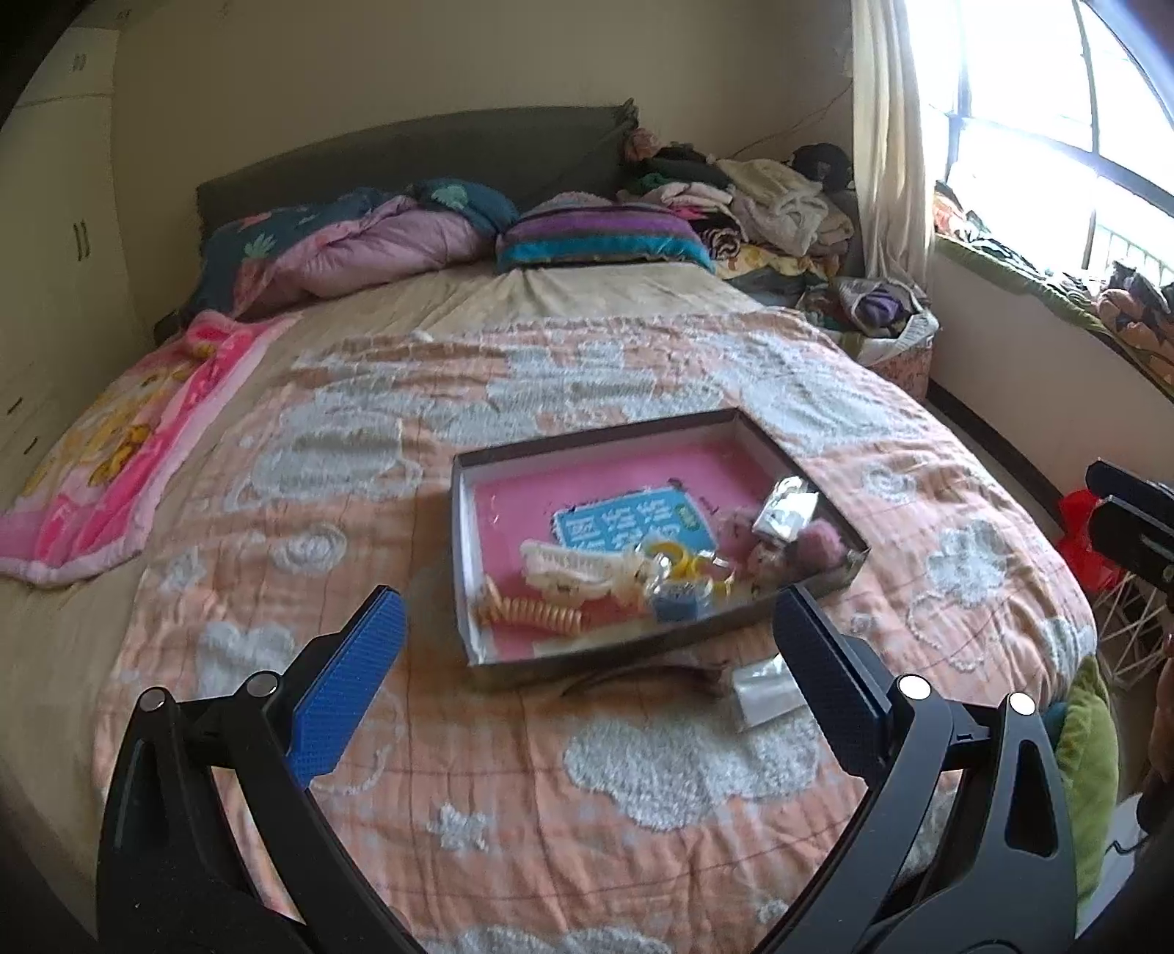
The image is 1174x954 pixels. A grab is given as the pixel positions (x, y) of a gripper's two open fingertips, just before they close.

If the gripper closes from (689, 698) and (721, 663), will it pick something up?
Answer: Yes

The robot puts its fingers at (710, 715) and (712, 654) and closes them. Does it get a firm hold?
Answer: No

